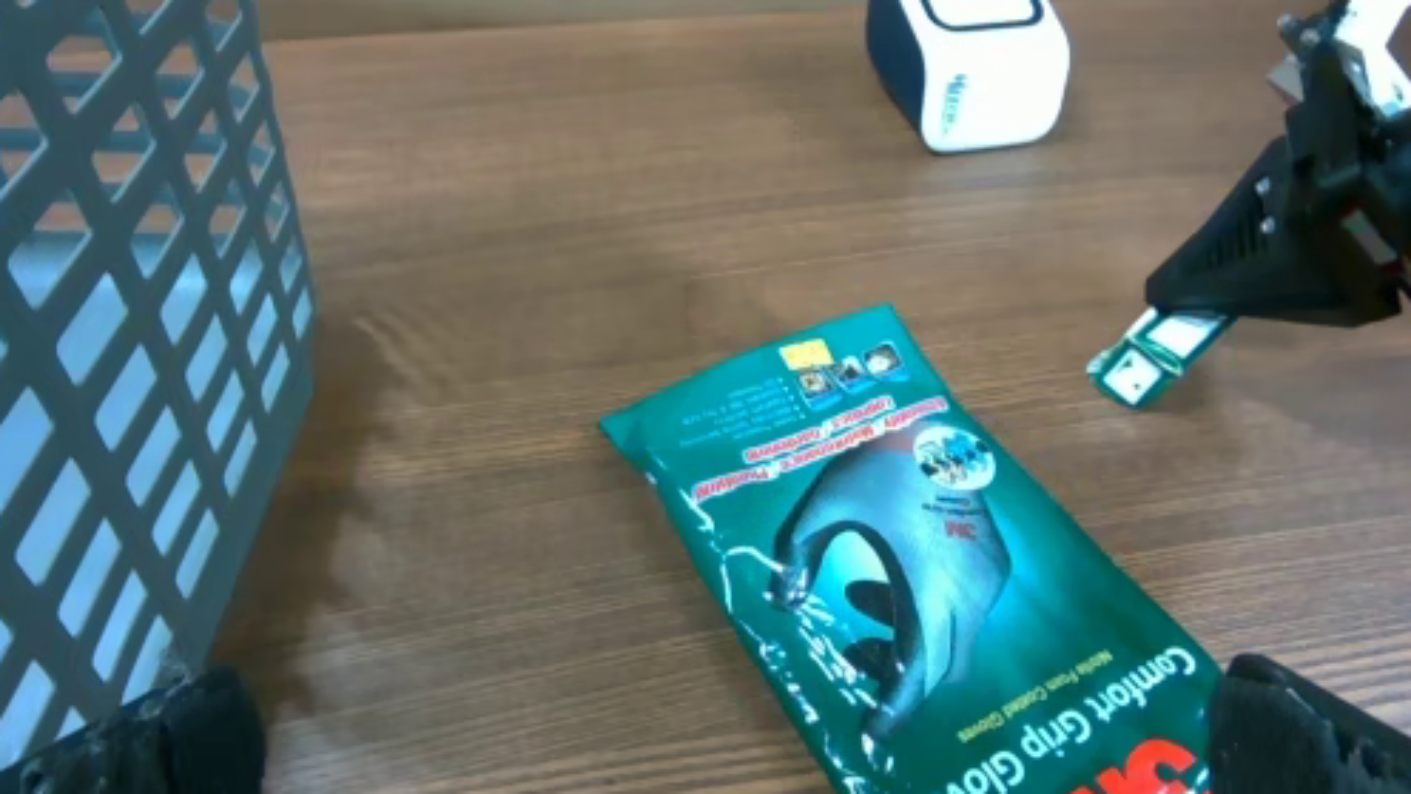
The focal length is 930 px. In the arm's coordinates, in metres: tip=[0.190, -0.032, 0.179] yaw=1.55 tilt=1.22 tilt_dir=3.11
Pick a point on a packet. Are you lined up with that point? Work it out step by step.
Packet: pixel (994, 684)
Spot straight below the gripper: below the image
Error right in the image: about 0.088 m
Error up in the image: about 0.092 m
Image right, in the arm's axes = (cos(yaw), sin(yaw)) = (cos(1.55), sin(1.55)) = (0.021, 1.000)
Image up, in the arm's axes = (-sin(yaw), cos(yaw)) = (-1.000, 0.021)
Move = error right * image right + error up * image up = 0.088 * (0.021, 1.000) + 0.092 * (-1.000, 0.021) = (-0.090, 0.090) m
New position = tip + move = (0.190, -0.032) + (-0.090, 0.090) = (0.100, 0.058) m
Distance to move = sqrt((-0.090)^2 + 0.090^2) = 0.127 m
Lined up (within 0.02 m)? 0.127 >= 0.02, so no
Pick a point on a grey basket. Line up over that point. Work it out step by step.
Grey basket: pixel (69, 286)
Spot straight below the gripper: below the image
Error right in the image: about -0.139 m
Error up in the image: about 0.106 m
Image right, in the arm's axes = (cos(yaw), sin(yaw)) = (cos(1.55), sin(1.55)) = (0.021, 1.000)
Image up, in the arm's axes = (-sin(yaw), cos(yaw)) = (-1.000, 0.021)
Move = error right * image right + error up * image up = -0.139 * (0.021, 1.000) + 0.106 * (-1.000, 0.021) = (-0.109, -0.137) m
New position = tip + move = (0.190, -0.032) + (-0.109, -0.137) = (0.081, -0.169) m
Distance to move = sqrt((-0.109)^2 + (-0.137)^2) = 0.175 m
Lined up before the move (within 0.02 m)? 0.175 >= 0.02, so no
